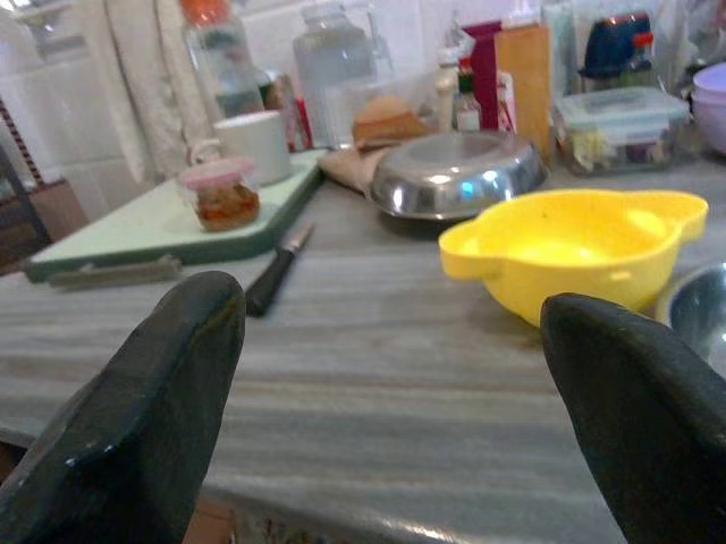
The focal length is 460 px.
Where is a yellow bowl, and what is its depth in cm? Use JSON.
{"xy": [574, 246], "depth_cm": 28.9}
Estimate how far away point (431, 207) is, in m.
0.39
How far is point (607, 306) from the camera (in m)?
0.09
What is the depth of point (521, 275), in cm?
22.9
